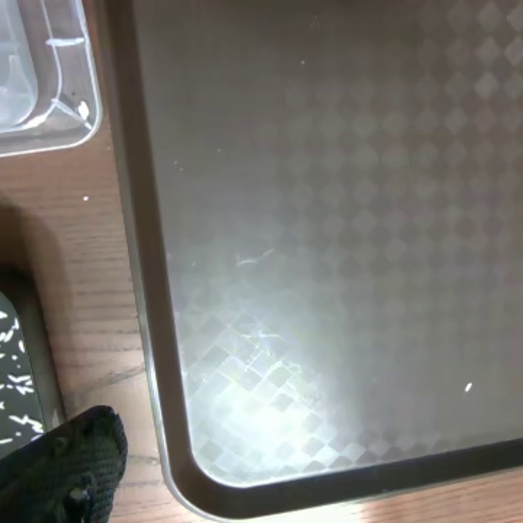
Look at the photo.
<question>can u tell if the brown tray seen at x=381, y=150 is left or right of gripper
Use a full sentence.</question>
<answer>With the gripper as reference, the brown tray sits to the right.</answer>
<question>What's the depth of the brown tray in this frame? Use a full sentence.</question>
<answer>The camera is separated from the brown tray by 25.6 cm.</answer>
